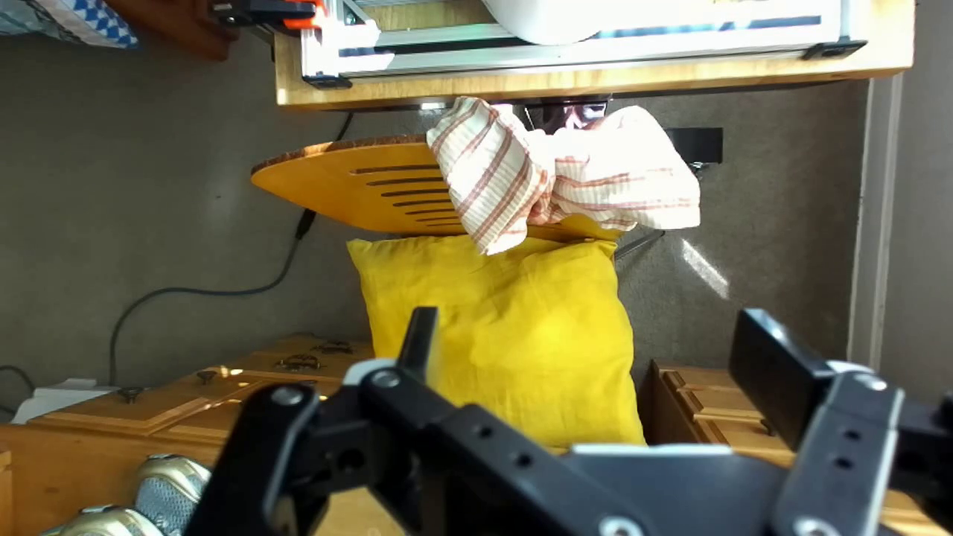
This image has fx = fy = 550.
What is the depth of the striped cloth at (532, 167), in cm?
52.8
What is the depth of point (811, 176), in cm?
119.4
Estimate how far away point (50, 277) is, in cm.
150.5
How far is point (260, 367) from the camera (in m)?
1.022
